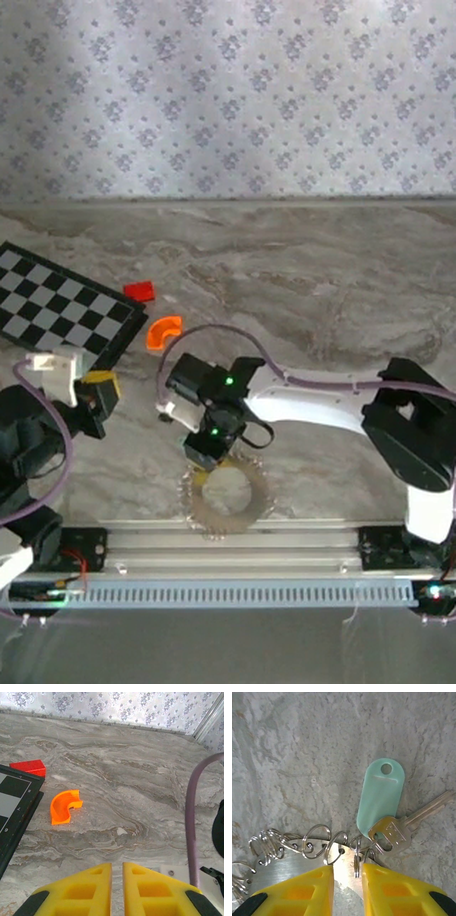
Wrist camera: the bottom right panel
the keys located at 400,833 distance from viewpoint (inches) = 4.3
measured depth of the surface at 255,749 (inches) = 4.8
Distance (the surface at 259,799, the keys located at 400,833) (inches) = 3.9
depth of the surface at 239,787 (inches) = 5.2
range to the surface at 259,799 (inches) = 5.1
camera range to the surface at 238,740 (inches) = 4.9
